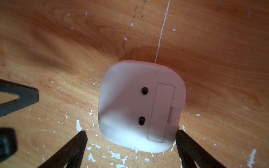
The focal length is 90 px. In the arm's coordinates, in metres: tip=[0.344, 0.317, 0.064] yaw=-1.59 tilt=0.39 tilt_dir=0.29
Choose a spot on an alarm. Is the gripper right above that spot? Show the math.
Alarm: pixel (138, 105)
Spot straight below the gripper: (133, 133)
Offset right in the image ≈ 0.005 m
Offset up in the image ≈ 0.028 m
Image right, in the arm's axes = (cos(yaw), sin(yaw)) = (cos(-1.59), sin(-1.59)) = (-0.019, -1.000)
Image up, in the arm's axes = (-sin(yaw), cos(yaw)) = (1.000, -0.019)
Move = offset right × image right + offset up × image up = 0.005 × (-0.019, -1.000) + 0.028 × (1.000, -0.019) = (0.028, -0.006) m
Goal = tip + move = (0.344, 0.317) + (0.028, -0.006) = (0.372, 0.311) m
Distance to move = √(0.028² + (-0.006)²) = 0.029 m
Lined up (within 0.02 m)? 0.029 ≥ 0.02, so no
